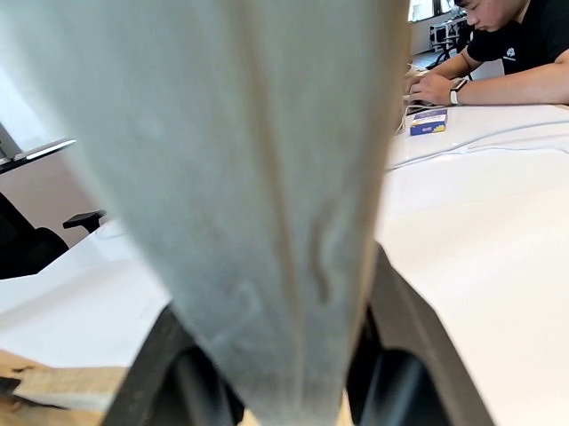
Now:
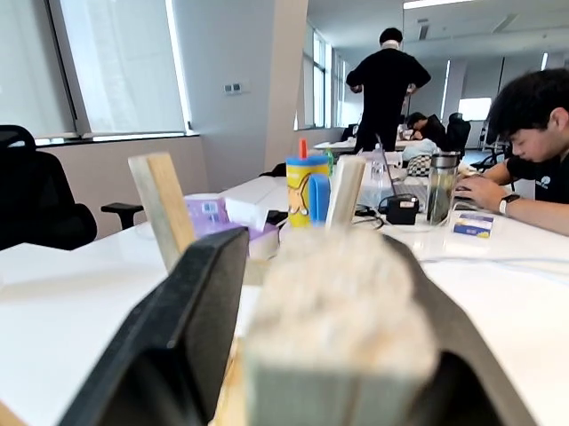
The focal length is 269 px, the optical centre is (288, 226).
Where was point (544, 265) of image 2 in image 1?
[499, 139]
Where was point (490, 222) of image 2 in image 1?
[443, 114]
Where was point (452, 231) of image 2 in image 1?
[409, 135]
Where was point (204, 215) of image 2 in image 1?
hidden
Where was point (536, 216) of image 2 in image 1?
[486, 95]
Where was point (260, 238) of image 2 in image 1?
hidden
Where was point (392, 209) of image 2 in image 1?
hidden
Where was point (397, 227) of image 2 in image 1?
hidden
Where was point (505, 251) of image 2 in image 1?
[461, 138]
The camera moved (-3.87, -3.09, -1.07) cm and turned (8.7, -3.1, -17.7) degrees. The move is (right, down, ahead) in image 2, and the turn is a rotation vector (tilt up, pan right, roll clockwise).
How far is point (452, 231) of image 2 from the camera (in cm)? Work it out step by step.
Same point in image 1: (409, 135)
Lens distortion: small
Corrected for the turn = (409, 135) rotated by (-8.7, 3.1, 17.7) degrees = (439, 219)
Disparity in x = 439 − 452 = -13 px
Pixels from centre = 439 − 288 = 151 px
Depth = (focal length × move right − pixels from centre × move ahead) ÷ disparity = (269 × (-3.87) − 151 × (-1.07)) ÷ (-13) = (-1041.03 − (-161.57)) ÷ (-13) = -879.46 ÷ (-13) = 67.7 cm
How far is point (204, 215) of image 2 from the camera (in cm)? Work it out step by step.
Same point in image 1: hidden, so can't triangulate
Estimated depth ≈ 61.7 cm
